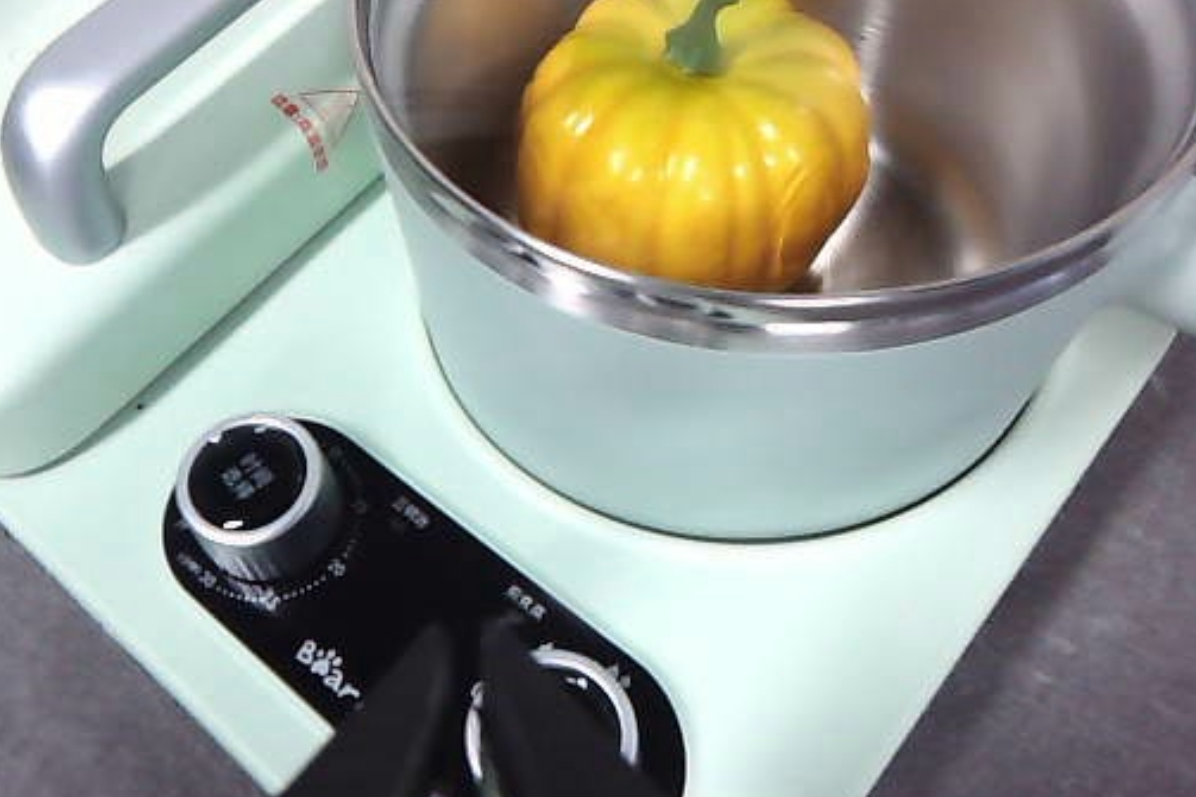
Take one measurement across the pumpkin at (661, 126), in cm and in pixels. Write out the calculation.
Actual span ≈ 7.7 cm
Edges: (522, 109), (869, 152)
Span in pixels = √((869 - 522)² + (152 - 109)²) = 350 px
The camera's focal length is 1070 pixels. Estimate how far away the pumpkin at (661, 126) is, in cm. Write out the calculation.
Distance = focal length · actual span / span in pixels = 1070 · 7.7 / 350 = 23.5 cm
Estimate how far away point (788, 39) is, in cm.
23.6
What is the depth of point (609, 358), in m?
0.19
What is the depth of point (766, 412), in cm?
18.7
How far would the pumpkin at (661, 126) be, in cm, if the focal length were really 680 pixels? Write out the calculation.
Distance = focal length · actual span / span in pixels = 680 · 7.7 / 350 = 15.0 cm
